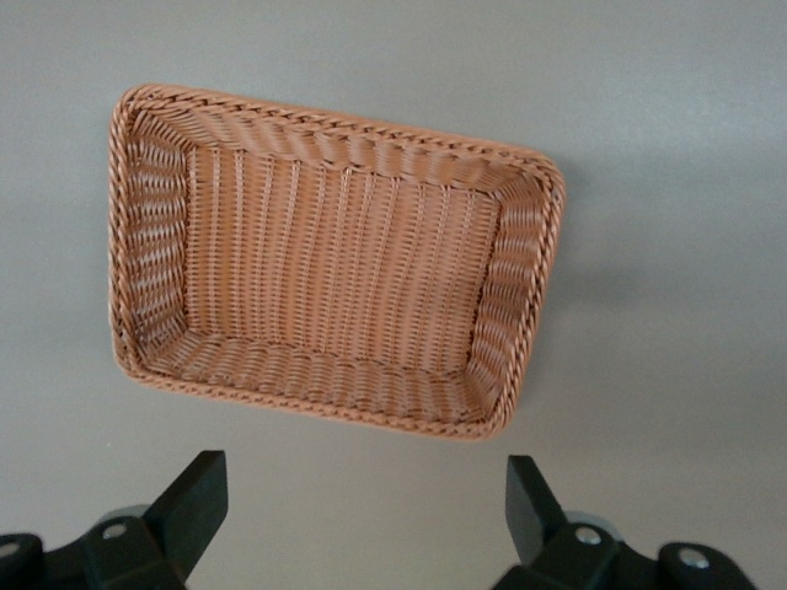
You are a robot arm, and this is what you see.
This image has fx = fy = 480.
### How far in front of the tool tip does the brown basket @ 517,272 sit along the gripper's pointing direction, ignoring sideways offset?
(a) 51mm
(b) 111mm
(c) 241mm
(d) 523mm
c

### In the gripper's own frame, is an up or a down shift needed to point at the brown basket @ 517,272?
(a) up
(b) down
a

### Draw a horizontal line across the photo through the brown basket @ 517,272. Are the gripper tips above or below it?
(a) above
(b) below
b

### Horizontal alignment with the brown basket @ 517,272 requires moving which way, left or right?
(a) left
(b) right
b

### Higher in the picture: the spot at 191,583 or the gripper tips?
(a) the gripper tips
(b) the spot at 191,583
a

